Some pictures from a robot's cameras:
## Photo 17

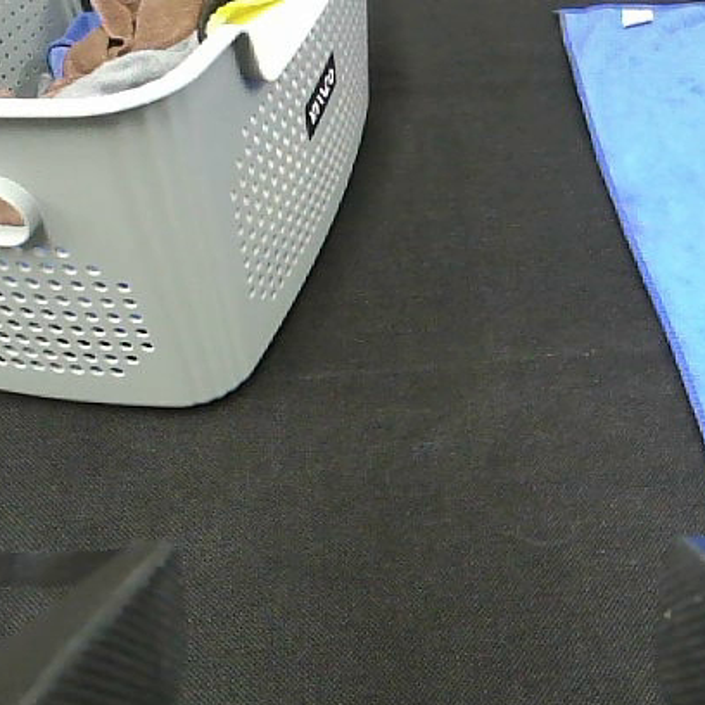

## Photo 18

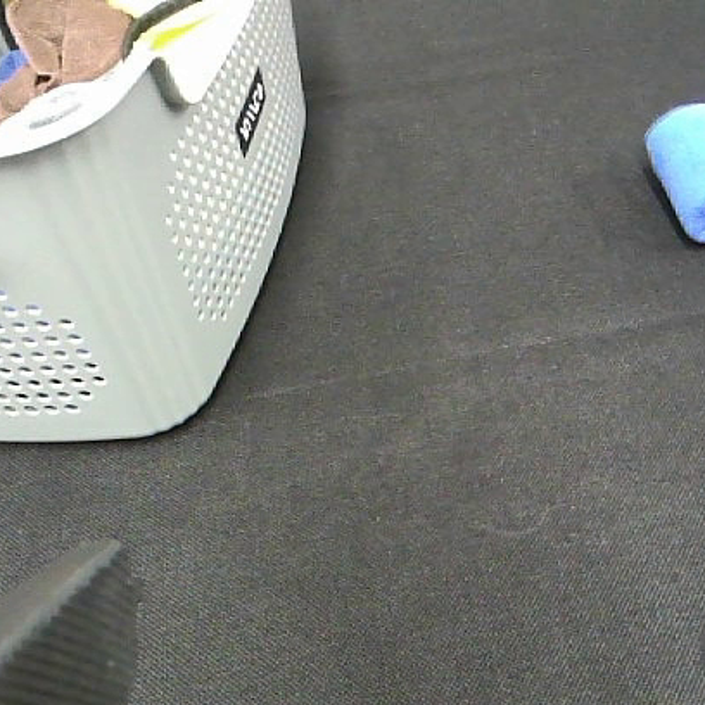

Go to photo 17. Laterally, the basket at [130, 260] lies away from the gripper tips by 111mm to the left.
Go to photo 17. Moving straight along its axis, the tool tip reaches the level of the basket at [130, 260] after 234mm.
